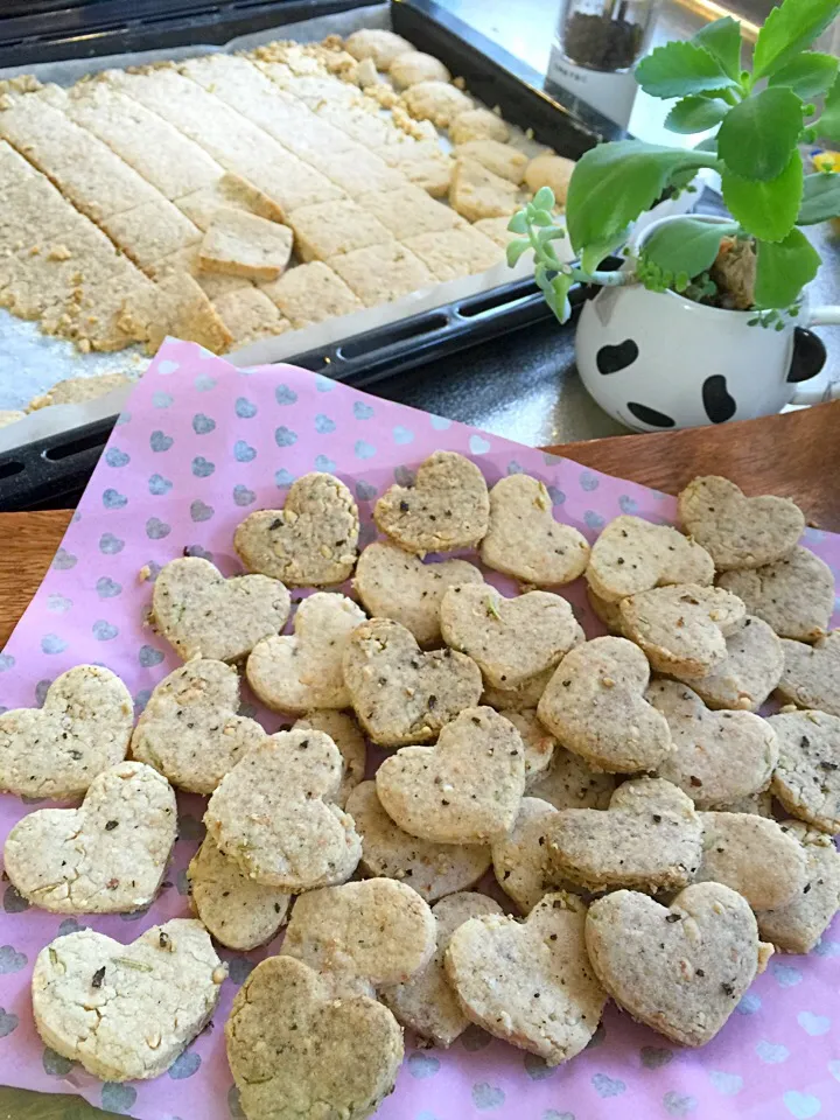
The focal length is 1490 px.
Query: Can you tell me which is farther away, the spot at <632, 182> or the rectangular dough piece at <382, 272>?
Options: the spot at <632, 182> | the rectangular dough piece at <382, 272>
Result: the rectangular dough piece at <382, 272>
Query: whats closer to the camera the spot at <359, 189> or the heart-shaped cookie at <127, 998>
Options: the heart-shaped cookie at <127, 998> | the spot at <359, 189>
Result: the heart-shaped cookie at <127, 998>
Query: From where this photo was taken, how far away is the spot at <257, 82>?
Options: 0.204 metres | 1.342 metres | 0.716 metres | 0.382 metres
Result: 0.716 metres
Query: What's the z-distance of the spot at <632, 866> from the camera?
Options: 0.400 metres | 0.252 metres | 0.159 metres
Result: 0.400 metres
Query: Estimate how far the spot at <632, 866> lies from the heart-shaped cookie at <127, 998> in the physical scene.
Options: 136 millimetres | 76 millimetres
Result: 136 millimetres
